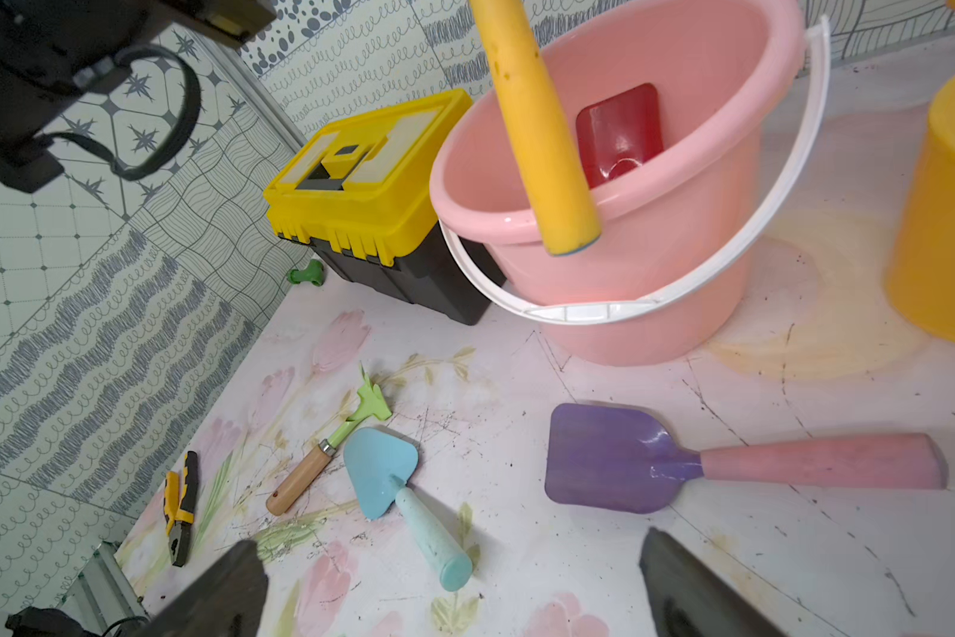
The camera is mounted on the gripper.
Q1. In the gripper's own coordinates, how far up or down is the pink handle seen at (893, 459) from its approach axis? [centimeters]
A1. The gripper should go 5.5 centimeters down.

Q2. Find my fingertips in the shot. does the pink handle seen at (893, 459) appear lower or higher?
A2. The pink handle seen at (893, 459) is higher in the shot.

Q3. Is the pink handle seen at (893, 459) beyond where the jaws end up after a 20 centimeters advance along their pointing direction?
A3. No.

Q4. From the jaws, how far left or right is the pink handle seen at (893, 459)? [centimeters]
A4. Estimate: 22.1 centimeters right.

